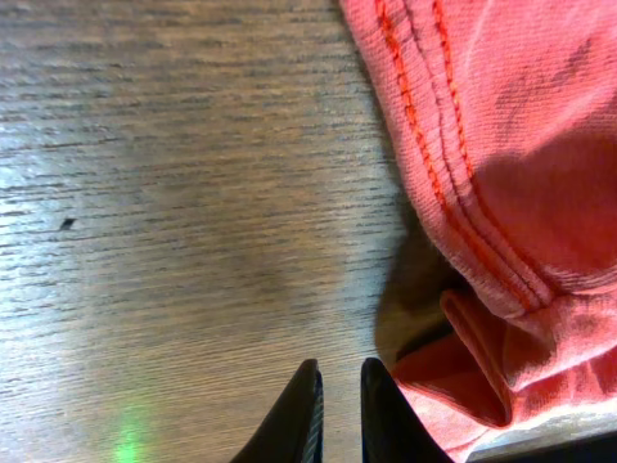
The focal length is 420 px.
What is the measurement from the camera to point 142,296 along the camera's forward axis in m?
0.09

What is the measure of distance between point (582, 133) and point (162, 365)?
102mm

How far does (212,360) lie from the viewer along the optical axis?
0.10 m

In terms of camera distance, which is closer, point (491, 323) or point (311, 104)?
point (311, 104)

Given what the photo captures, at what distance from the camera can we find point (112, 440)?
0.12 metres

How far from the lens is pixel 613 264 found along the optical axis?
0.07 m

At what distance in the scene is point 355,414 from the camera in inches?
5.39

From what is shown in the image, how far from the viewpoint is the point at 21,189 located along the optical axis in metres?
0.07

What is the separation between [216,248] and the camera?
81mm

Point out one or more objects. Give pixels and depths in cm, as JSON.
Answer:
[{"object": "shirt", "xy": [575, 154], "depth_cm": 6.9}]

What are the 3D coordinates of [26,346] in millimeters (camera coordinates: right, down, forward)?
(-58, 24, 92)

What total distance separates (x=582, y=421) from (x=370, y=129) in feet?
0.65

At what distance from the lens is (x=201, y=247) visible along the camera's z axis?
80 millimetres

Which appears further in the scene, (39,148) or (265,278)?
(265,278)

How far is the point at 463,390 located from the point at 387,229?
1.79 inches

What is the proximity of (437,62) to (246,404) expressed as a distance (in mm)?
103

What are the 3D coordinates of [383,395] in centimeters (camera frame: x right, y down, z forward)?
(1.3, 2.9, 7.3)
